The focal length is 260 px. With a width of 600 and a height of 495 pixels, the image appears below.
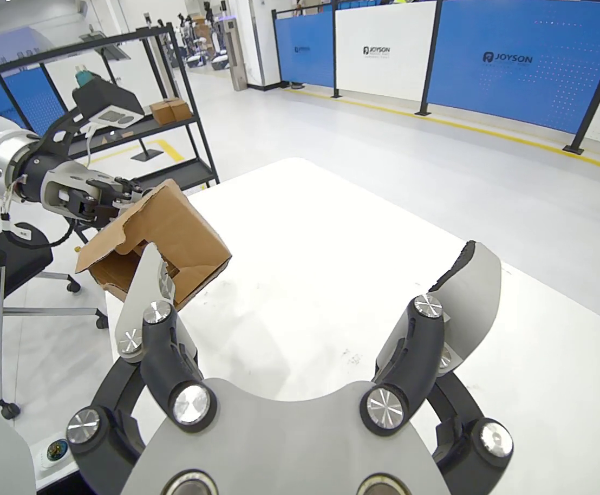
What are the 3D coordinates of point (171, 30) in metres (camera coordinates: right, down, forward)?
(-0.603, -1.001, 1.095)

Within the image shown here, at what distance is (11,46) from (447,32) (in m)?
5.39

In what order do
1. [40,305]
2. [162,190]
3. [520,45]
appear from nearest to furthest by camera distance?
[162,190]
[40,305]
[520,45]

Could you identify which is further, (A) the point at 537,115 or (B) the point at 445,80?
(B) the point at 445,80

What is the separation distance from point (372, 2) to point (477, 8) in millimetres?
1417

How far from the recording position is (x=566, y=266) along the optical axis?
1165 millimetres

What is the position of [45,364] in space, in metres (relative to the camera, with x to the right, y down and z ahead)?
(-1.080, 0.502, 1.051)

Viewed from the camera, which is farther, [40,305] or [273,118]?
[273,118]

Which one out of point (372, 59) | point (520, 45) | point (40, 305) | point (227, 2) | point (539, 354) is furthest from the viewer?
point (227, 2)

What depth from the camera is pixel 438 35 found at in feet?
7.38

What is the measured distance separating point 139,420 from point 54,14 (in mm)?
6344

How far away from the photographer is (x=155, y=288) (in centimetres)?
9.9

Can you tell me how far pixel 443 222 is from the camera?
1.47 metres

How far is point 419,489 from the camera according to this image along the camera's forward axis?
0.166 feet

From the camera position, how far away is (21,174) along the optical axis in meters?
0.25

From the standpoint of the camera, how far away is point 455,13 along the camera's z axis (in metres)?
2.05

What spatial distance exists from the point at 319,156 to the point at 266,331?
6.695ft

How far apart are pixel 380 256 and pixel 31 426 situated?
1.35m

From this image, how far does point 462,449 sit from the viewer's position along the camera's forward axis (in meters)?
0.07

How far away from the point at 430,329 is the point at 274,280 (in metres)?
0.40

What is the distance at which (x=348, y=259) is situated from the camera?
0.48 metres

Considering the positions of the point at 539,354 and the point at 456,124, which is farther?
the point at 456,124

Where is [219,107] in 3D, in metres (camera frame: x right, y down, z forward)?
(-1.264, -2.058, 3.720)
